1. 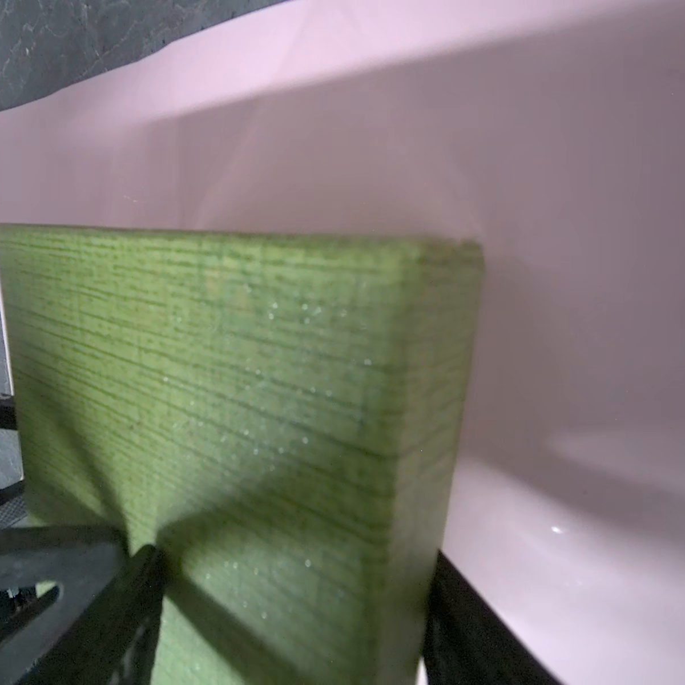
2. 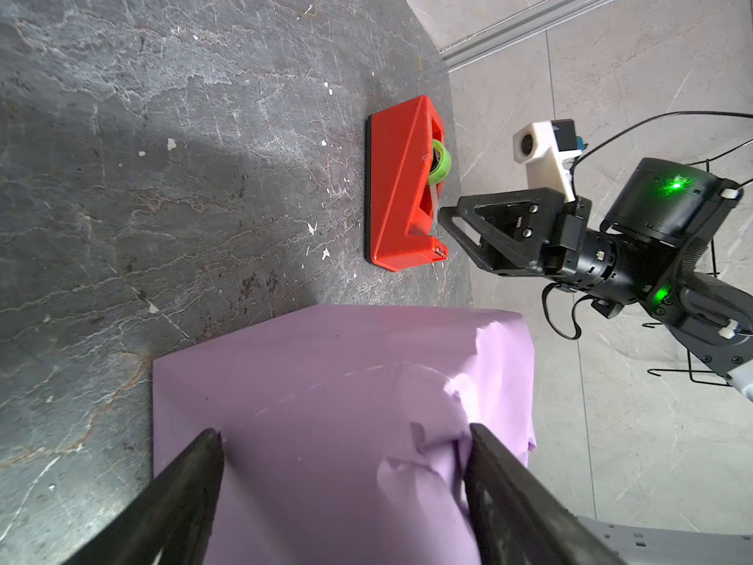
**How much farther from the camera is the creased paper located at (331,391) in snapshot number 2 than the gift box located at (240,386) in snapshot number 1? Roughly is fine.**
25 mm

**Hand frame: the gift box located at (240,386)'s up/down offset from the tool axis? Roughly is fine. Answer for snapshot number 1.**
51 mm up

